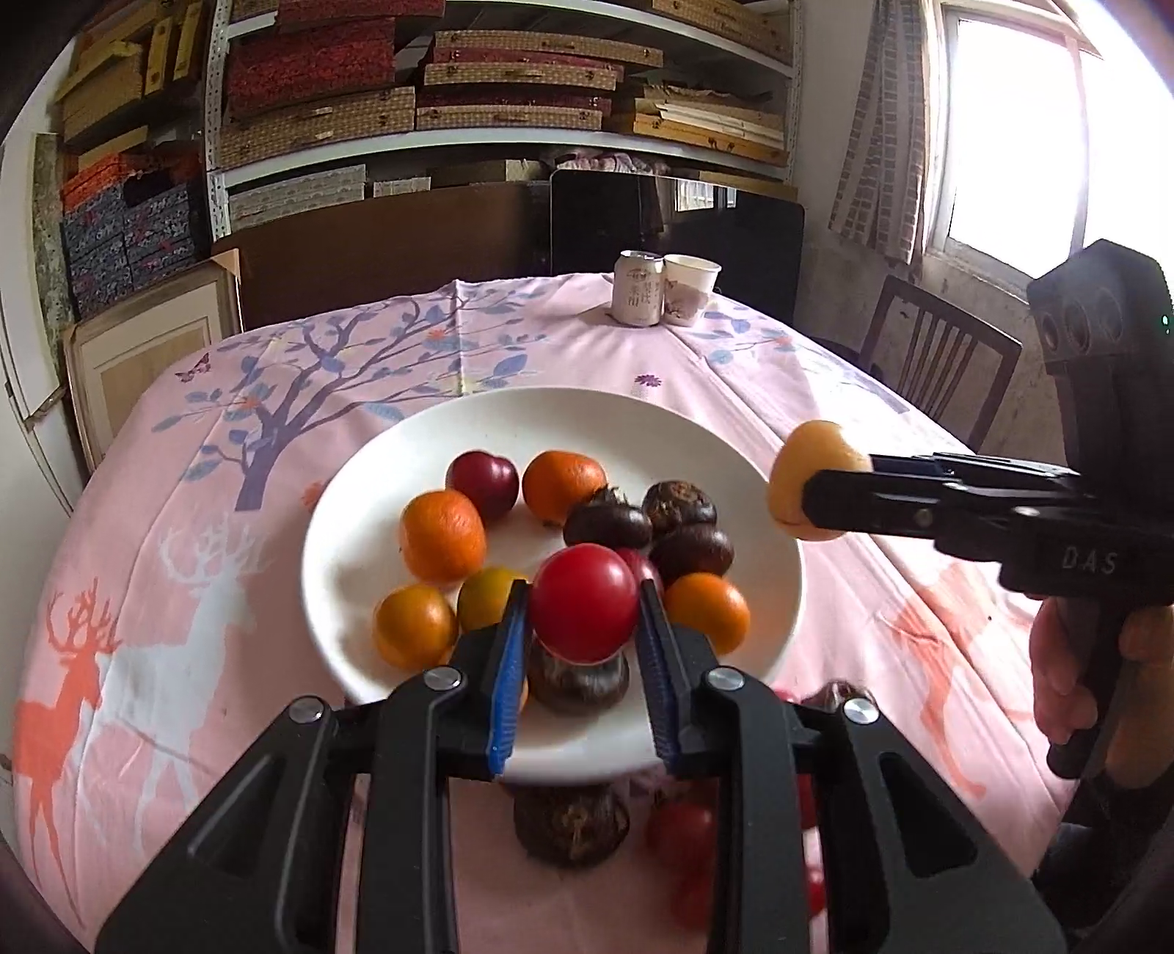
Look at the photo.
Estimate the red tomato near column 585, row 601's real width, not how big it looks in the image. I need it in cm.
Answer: 2.7
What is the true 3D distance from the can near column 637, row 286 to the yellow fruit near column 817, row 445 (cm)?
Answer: 44.1
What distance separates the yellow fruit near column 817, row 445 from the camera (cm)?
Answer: 13.3
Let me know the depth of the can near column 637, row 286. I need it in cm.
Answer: 51.2
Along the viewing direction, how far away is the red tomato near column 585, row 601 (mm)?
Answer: 107
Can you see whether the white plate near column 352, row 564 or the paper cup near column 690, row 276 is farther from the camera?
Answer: paper cup
